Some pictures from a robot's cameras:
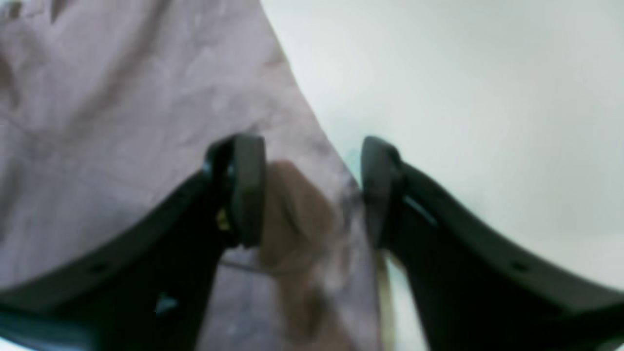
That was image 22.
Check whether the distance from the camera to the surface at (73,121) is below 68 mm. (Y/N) N
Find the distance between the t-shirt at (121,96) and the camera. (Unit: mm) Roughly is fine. 152 mm
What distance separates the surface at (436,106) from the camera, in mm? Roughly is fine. 120 mm
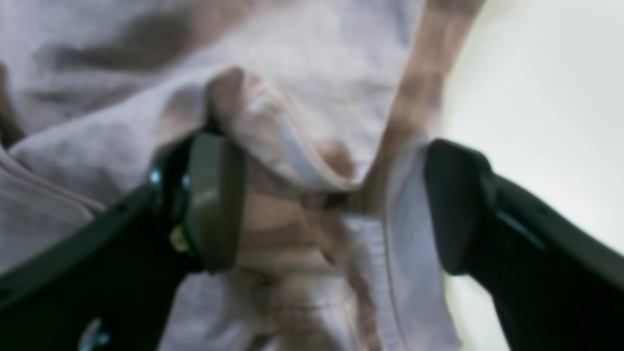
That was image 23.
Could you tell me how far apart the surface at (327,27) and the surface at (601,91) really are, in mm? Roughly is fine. 90 mm
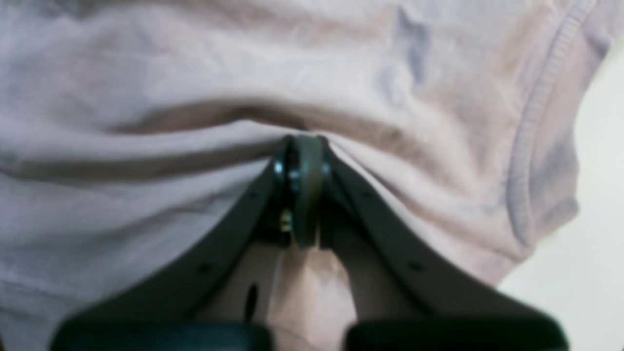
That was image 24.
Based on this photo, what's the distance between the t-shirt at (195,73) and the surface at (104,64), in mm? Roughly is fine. 34 mm
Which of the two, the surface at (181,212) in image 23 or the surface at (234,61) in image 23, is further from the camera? the surface at (234,61) in image 23
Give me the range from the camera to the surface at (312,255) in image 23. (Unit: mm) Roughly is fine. 102 mm
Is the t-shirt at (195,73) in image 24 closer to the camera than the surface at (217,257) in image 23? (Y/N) N
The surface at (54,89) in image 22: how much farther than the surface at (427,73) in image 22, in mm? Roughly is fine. 34 mm
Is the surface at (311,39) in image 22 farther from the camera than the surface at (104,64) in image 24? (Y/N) Y
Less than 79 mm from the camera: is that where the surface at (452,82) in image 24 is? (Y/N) N
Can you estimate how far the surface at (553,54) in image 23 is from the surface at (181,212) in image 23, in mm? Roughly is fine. 119 mm
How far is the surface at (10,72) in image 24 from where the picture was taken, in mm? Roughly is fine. 97 mm
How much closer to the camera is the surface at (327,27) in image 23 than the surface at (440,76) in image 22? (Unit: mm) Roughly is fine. 28 mm
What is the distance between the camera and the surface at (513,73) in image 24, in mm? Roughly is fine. 119 mm
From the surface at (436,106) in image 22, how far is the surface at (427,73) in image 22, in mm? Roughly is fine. 16 mm
